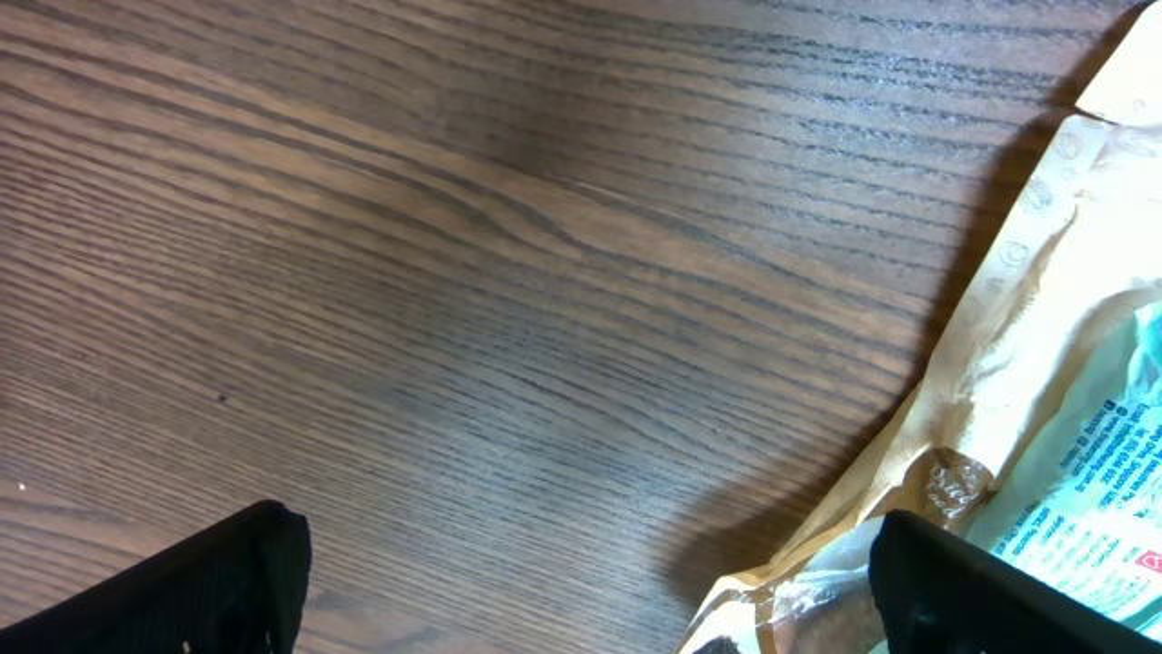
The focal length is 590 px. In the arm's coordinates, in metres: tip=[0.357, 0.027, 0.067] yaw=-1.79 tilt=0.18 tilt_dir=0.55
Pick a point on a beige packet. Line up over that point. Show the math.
Beige packet: pixel (1072, 266)
Going straight down, the gripper lands at: (614, 366)
Offset right in the image ≈ 0.101 m
Offset up in the image ≈ 0.036 m
Image right, in the arm's axes = (cos(yaw), sin(yaw)) = (cos(-1.79), sin(-1.79)) = (-0.217, -0.976)
Image up, in the arm's axes = (-sin(yaw), cos(yaw)) = (0.976, -0.217)
Move = offset right × image right + offset up × image up = 0.101 × (-0.217, -0.976) + 0.036 × (0.976, -0.217) = (0.013, -0.106) m
Goal = tip + move = (0.357, 0.027) + (0.013, -0.106) = (0.370, -0.079) m
Length of the move = √(0.013² + (-0.106)²) = 0.107 m
Lined up before the move (within 0.02 m)? 0.107 ≥ 0.02, so no
